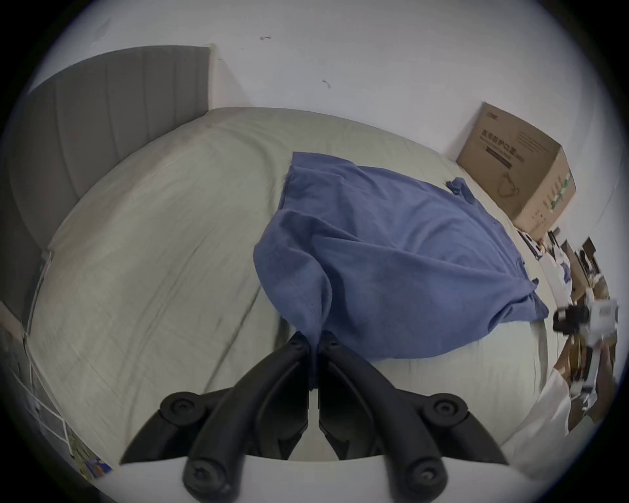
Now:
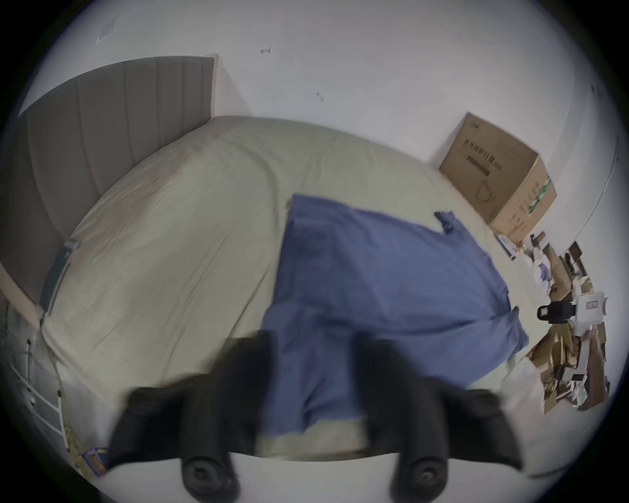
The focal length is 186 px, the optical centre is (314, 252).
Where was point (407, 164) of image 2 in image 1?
[424, 154]
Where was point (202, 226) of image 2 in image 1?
[169, 228]
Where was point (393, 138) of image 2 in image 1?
[407, 127]
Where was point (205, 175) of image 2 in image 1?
[187, 165]
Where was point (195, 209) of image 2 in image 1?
[166, 206]
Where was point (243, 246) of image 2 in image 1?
[219, 256]
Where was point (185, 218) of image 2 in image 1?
[152, 218]
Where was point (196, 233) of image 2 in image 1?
[160, 239]
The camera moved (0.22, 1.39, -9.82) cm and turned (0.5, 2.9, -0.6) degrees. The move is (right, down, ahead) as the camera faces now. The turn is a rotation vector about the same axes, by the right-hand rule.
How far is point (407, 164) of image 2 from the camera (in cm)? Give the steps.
In image 1: (424, 154)
Lens distortion: too large to triangulate
Depth ≈ 79.9 cm
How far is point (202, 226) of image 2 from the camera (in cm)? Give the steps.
In image 1: (169, 228)
Lens distortion: too large to triangulate
Depth ≈ 26.6 cm
